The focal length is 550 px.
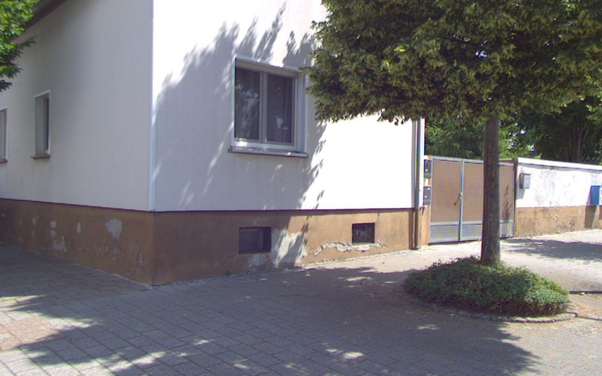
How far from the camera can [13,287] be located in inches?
292

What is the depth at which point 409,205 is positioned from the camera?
11.1m

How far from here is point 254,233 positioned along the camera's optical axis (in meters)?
9.08

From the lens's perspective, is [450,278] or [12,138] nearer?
[450,278]

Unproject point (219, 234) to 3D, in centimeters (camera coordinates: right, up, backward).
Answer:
(-119, -66, -806)

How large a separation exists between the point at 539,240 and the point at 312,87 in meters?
8.92

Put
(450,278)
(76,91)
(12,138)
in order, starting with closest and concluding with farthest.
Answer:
(450,278) < (76,91) < (12,138)

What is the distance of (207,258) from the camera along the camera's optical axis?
7.92m

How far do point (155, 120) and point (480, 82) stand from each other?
4211 mm

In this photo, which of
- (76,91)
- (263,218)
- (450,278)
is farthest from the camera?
(76,91)

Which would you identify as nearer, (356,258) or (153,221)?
(153,221)

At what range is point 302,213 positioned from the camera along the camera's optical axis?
9148mm

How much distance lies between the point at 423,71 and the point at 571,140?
70.4ft

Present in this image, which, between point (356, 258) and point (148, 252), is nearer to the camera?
point (148, 252)

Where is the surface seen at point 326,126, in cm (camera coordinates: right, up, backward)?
(44, 101, -949)

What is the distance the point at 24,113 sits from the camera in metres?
11.8

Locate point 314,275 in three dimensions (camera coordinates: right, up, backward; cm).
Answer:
(20, -124, -816)

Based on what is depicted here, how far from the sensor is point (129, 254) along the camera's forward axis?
790 cm

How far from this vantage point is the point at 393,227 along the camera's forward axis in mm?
10781

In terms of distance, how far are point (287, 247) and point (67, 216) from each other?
4.10 meters

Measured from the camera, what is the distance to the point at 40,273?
8457mm

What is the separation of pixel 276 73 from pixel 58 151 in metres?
4.41

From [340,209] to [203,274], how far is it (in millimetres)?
2932
